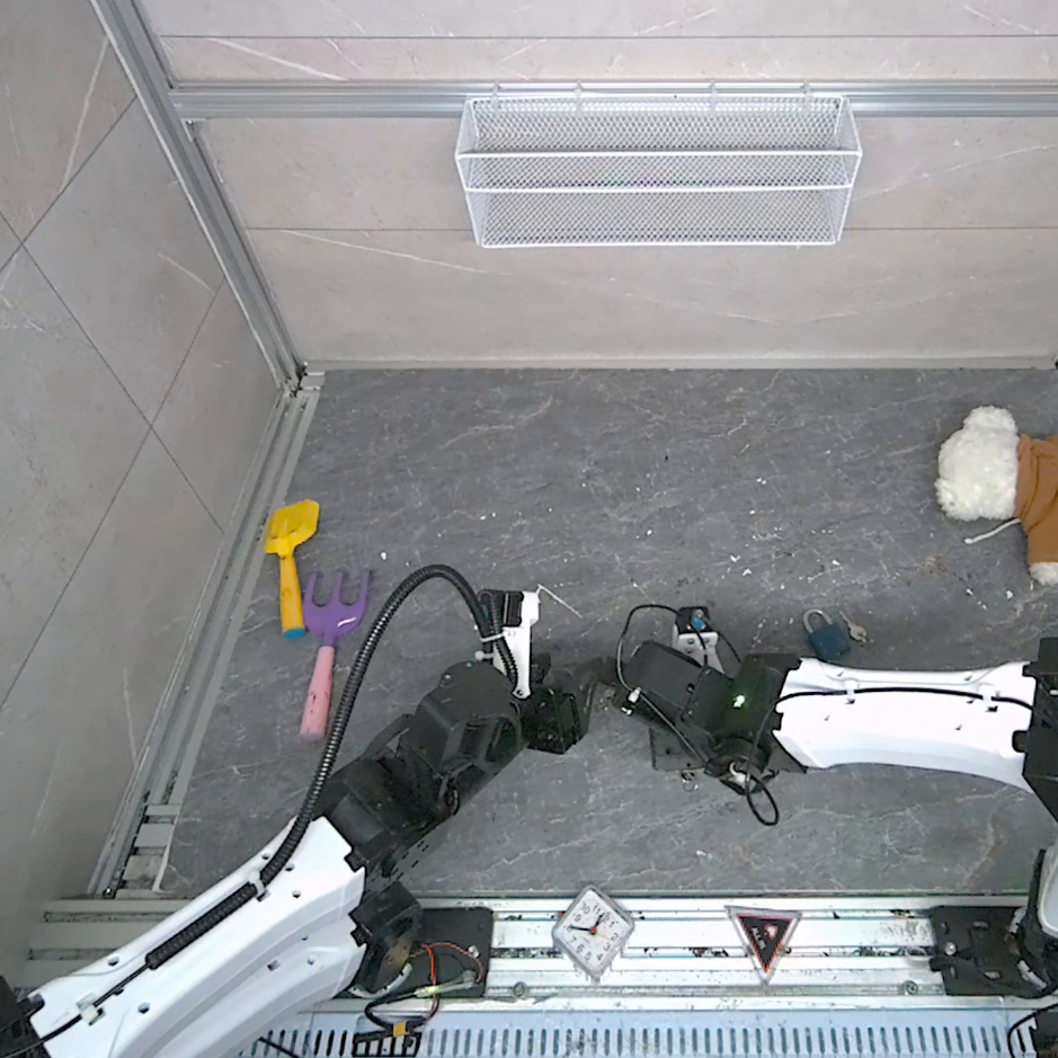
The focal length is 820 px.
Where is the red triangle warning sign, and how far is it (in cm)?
(764, 932), 75.4 cm
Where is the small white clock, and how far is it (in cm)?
(594, 932), 74.7 cm
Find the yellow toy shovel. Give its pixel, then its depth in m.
(293, 525), 1.033 m
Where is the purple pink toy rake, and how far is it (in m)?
(340, 616), 0.957 m
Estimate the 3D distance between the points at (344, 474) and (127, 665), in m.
0.33
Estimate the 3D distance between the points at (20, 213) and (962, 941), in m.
1.08
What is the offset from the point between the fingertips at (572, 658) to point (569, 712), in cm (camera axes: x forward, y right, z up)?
-8.9, 0.5, -2.4
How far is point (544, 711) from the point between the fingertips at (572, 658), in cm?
10.6
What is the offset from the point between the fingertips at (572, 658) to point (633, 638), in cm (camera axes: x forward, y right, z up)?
14.4, 5.8, -1.5
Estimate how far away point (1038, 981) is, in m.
0.72
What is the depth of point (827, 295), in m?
1.18
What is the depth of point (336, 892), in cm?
54.2
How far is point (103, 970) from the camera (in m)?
0.46
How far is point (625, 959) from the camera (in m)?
0.75
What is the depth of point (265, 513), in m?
1.09
